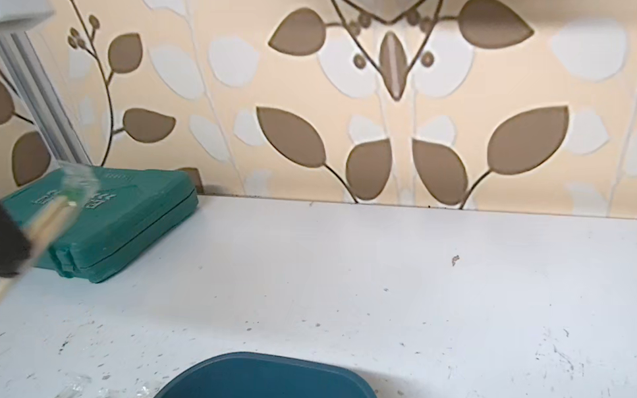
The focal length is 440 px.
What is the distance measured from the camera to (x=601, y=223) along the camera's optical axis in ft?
1.583

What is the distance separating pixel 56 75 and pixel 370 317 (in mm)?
652

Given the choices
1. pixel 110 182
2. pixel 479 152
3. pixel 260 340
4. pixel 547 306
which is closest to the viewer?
pixel 547 306

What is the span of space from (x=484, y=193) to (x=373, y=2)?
0.262m

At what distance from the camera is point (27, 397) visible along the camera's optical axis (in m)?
0.462

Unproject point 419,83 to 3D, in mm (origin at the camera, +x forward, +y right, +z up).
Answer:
(558, 130, 134)

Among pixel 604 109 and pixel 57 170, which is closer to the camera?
pixel 604 109

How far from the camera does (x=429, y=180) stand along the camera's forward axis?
60.6cm

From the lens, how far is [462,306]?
423 mm

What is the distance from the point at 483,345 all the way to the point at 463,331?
0.025 meters

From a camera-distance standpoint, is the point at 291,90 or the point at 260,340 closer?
the point at 260,340

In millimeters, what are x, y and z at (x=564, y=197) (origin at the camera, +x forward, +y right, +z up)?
(530, 321, 4)

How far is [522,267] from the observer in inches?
17.72

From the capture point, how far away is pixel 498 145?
542 millimetres

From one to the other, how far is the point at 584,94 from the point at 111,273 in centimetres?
60.7

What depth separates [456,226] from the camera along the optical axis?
21.55 inches

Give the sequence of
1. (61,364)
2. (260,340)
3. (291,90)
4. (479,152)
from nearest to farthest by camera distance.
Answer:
(260,340)
(61,364)
(479,152)
(291,90)

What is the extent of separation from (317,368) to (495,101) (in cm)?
37.8

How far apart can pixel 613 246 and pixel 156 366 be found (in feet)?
1.629

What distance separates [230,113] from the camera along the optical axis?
2.308ft

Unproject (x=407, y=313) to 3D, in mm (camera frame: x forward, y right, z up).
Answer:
(432, 92, -109)

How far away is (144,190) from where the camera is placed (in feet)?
2.230

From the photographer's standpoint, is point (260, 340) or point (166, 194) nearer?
point (260, 340)
